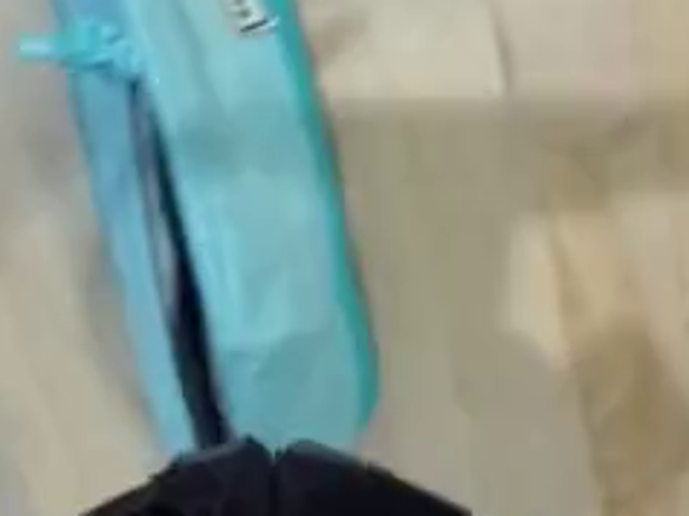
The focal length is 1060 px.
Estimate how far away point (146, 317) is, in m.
0.377
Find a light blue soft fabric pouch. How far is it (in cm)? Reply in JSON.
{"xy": [178, 47], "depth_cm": 31.0}
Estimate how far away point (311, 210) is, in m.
0.352
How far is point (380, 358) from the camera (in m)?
0.422
